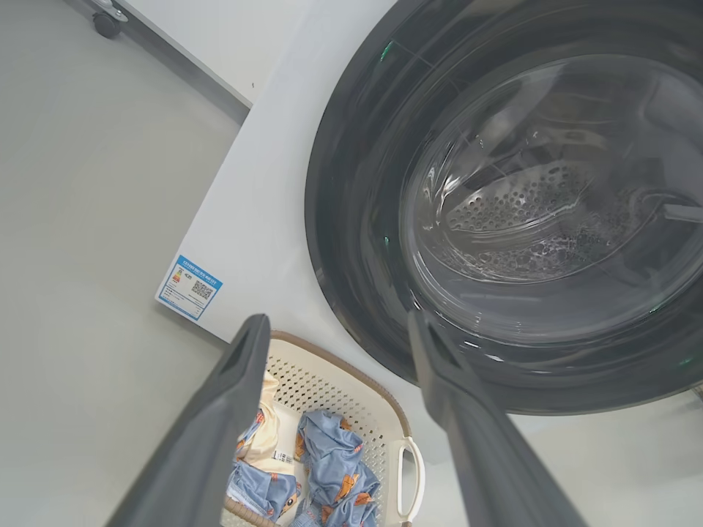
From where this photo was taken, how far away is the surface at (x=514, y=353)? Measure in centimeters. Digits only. 42.9
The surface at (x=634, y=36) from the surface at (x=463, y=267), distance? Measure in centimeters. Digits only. 25.6
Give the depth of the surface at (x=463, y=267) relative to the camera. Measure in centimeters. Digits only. 44.6
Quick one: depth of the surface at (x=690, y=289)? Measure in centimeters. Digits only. 35.7
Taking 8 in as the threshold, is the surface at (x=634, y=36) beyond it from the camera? Yes
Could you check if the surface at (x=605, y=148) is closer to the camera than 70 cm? Yes
